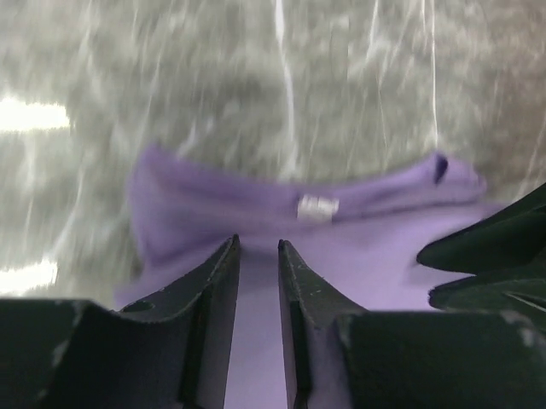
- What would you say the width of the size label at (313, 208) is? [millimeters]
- 13 mm.
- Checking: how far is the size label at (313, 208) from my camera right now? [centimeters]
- 19.3 cm.
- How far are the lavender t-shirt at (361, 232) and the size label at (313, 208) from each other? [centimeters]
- 3.5 cm.
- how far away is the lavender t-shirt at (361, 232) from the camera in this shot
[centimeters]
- 20.3 cm.
